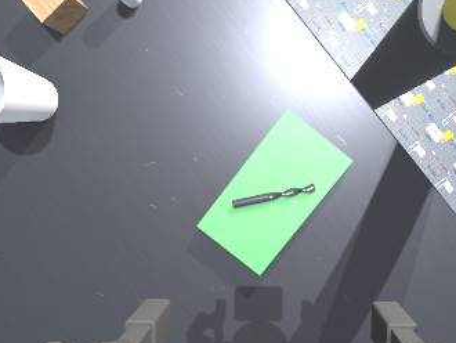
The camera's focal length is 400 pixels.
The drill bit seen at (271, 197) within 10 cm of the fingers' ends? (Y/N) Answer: N
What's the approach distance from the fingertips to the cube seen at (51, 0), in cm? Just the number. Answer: 26.2
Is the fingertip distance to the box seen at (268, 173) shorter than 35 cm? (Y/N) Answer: Y
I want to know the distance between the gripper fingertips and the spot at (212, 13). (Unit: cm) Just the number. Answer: 36.5
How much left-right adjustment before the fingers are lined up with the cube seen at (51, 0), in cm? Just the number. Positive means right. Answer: -21.4
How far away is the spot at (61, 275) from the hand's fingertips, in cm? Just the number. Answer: 39.7
